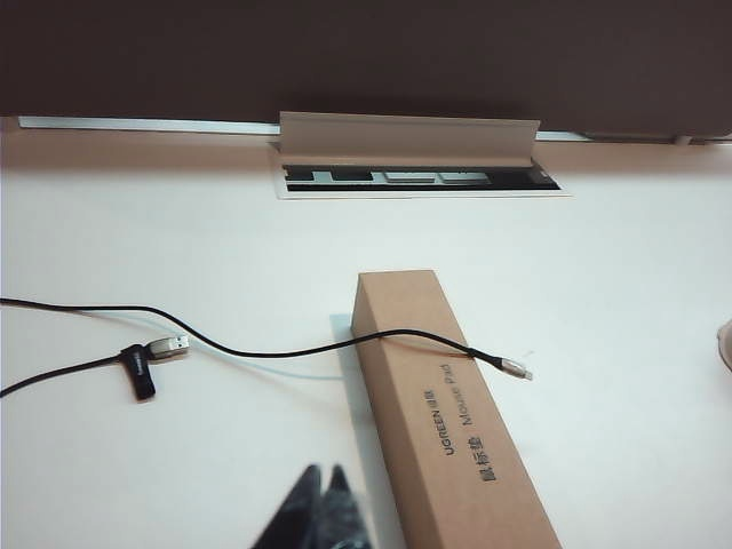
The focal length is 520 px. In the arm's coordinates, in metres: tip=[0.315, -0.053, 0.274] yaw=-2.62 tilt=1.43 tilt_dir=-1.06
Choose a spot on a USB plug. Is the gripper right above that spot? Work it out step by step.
USB plug: at (166, 347)
Where the gripper would land: below the picture
Gap right in the picture: about -0.133 m
Gap up in the picture: about 0.239 m
Picture right, in the arm's axes = (cos(yaw), sin(yaw)) = (cos(-2.62), sin(-2.62)) = (-0.867, -0.498)
Picture up, in the arm's axes = (-sin(yaw), cos(yaw)) = (0.498, -0.867)
Move = gap right * picture right + gap up * picture up = -0.133 * (-0.867, -0.498) + 0.239 * (0.498, -0.867) = (0.234, -0.141) m
New position = tip + move = (0.315, -0.053) + (0.234, -0.141) = (0.549, -0.194) m
Length of the move = sqrt(0.234^2 + (-0.141)^2) = 0.273 m
Lined up (within 0.02 m)? 0.273 >= 0.02, so no
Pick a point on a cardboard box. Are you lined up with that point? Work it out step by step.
Cardboard box: at (452, 413)
Where the gripper would land: below the picture
Gap right in the picture: about 0.077 m
Gap up in the picture: about 0.160 m
Picture right, in the arm's axes = (cos(yaw), sin(yaw)) = (cos(-2.62), sin(-2.62)) = (-0.867, -0.498)
Picture up, in the arm's axes = (-sin(yaw), cos(yaw)) = (0.498, -0.867)
Move = gap right * picture right + gap up * picture up = 0.077 * (-0.867, -0.498) + 0.160 * (0.498, -0.867) = (0.013, -0.177) m
New position = tip + move = (0.315, -0.053) + (0.013, -0.177) = (0.328, -0.230) m
Length of the move = sqrt(0.013^2 + (-0.177)^2) = 0.177 m
Lined up (within 0.02 m)? 0.177 >= 0.02, so no
